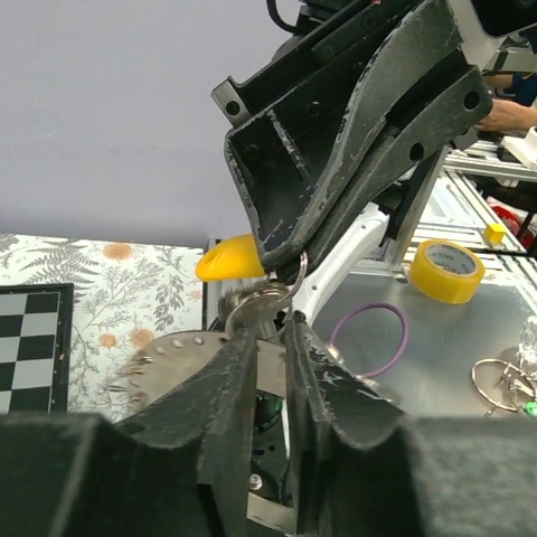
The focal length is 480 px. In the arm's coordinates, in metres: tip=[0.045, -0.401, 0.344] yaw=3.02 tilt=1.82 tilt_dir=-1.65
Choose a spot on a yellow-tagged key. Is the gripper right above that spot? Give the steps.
Yellow-tagged key: pixel (231, 261)
Spot straight below the gripper: (269, 334)
Offset right in the image ≈ -0.014 m
Offset up in the image ≈ 0.026 m
Image right, in the arm's axes = (cos(yaw), sin(yaw)) = (cos(3.02), sin(3.02)) = (-0.993, 0.121)
Image up, in the arm's axes = (-sin(yaw), cos(yaw)) = (-0.121, -0.993)
Move = offset right × image right + offset up × image up = -0.014 × (-0.993, 0.121) + 0.026 × (-0.121, -0.993) = (0.011, -0.028) m
New position = tip + move = (0.045, -0.401) + (0.011, -0.028) = (0.056, -0.429) m
Distance to move = √(0.011² + (-0.028)²) = 0.030 m
Lined up (within 0.02 m)? 0.030 ≥ 0.02, so no
